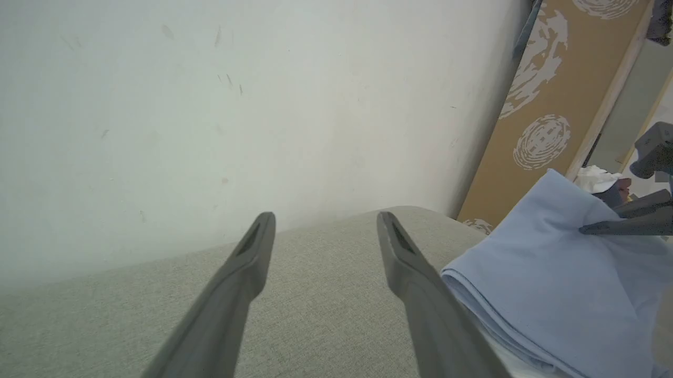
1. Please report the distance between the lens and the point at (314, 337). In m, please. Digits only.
0.220
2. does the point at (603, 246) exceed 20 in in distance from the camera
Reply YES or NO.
NO.
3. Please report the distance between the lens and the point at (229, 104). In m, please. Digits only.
0.394
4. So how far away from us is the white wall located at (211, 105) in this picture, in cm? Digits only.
37.9
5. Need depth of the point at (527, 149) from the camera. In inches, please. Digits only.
31.1
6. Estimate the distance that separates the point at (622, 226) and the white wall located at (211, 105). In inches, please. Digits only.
20.6
